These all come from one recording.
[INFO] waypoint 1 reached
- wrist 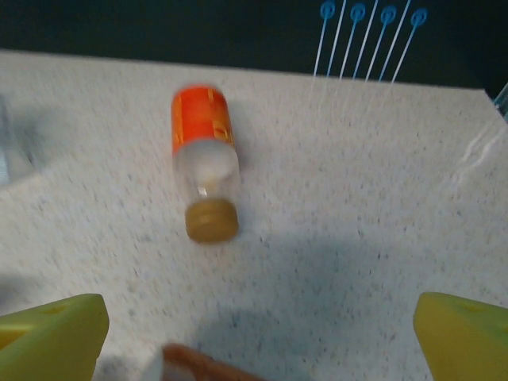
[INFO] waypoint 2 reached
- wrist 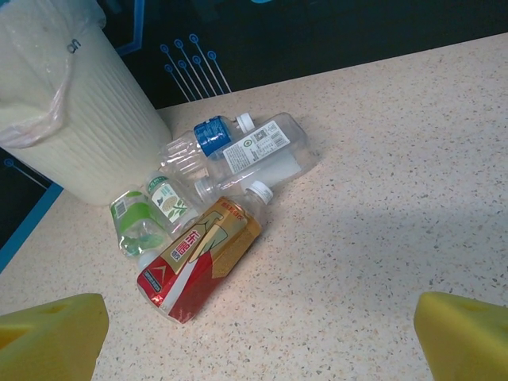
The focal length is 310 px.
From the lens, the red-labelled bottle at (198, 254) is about 32.6 centimeters away.
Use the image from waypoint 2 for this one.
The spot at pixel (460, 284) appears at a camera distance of 26.8 centimeters.
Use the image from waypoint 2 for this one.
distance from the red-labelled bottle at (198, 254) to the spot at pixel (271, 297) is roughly 9.0 centimeters
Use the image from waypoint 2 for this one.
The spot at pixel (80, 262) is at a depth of 50.0 centimeters.
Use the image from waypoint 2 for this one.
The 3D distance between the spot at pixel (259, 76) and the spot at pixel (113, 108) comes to 27.4 centimeters.
